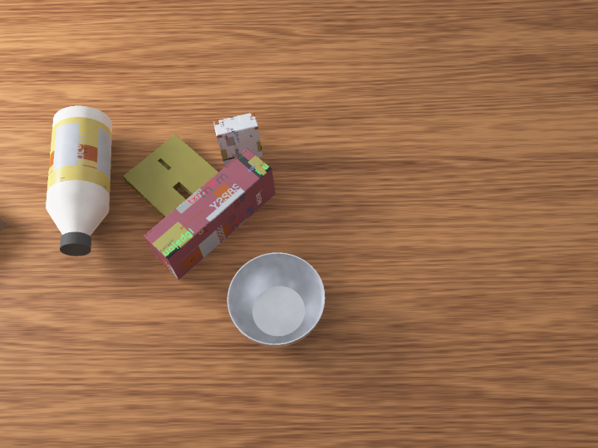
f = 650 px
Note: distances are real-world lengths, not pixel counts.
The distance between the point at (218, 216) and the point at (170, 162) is 0.118m.
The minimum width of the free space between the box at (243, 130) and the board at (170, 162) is 0.013m.
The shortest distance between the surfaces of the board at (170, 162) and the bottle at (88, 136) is 0.014m.
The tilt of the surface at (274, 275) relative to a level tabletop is 51°.
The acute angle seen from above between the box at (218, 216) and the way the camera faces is 49°.
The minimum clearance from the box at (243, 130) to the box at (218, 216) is 0.020m.
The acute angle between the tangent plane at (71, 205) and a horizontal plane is 31°.
